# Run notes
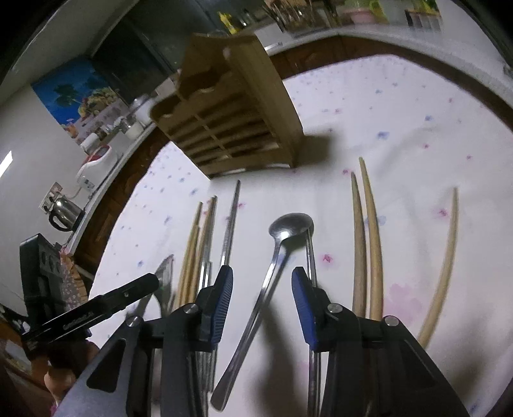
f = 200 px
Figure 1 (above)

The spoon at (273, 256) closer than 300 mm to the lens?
Yes.
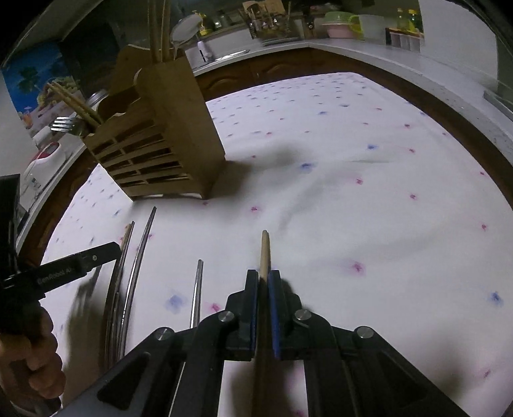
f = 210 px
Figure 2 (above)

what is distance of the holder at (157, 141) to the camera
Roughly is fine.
Approx. 155 mm.
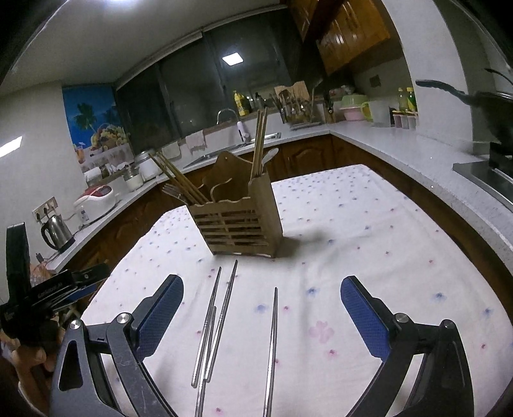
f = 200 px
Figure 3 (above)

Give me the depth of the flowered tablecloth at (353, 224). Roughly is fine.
Approx. 335 mm.
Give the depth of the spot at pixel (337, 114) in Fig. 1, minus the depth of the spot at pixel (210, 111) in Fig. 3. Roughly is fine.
-1577 mm.
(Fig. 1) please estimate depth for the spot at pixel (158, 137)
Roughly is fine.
Approx. 1267 mm.
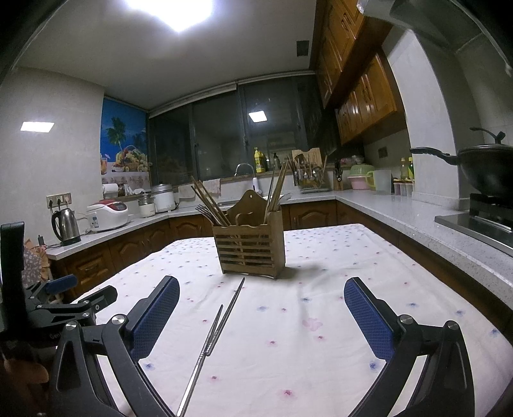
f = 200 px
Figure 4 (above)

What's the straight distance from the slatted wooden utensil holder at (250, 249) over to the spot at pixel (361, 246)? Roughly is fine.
Approx. 294 mm.
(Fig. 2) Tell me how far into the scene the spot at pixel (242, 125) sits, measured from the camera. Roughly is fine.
Approx. 290 mm.
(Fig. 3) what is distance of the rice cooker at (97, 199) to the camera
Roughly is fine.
Approx. 939 mm.
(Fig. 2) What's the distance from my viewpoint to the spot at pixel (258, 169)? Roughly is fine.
Approx. 204 mm.
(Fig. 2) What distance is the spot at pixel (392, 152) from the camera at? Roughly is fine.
Approx. 165 mm.
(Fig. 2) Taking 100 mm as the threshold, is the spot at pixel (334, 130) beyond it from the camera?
Yes.
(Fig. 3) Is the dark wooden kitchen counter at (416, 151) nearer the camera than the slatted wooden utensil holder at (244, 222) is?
No.
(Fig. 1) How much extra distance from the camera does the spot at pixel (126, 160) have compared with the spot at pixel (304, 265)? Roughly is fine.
Approx. 865 mm.
